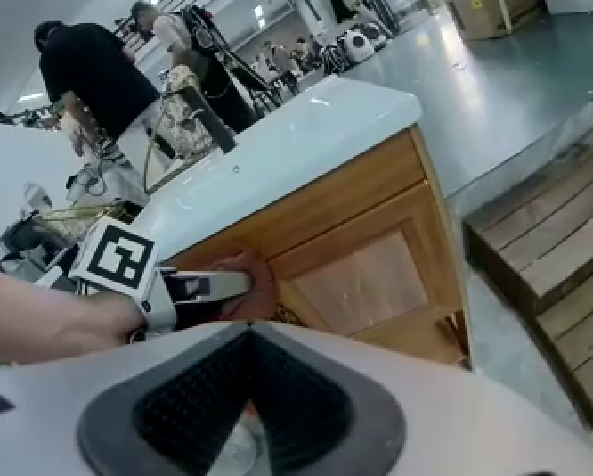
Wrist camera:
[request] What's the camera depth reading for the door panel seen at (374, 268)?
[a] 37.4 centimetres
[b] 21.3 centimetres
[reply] a
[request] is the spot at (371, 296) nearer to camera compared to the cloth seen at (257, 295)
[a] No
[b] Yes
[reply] a
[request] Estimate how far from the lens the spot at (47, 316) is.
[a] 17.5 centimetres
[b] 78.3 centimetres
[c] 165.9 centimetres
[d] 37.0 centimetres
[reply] a
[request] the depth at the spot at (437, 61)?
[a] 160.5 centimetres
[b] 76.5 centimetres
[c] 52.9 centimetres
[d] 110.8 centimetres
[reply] a
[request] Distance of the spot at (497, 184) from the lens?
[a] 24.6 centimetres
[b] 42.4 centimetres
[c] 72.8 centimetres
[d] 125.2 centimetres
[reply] c
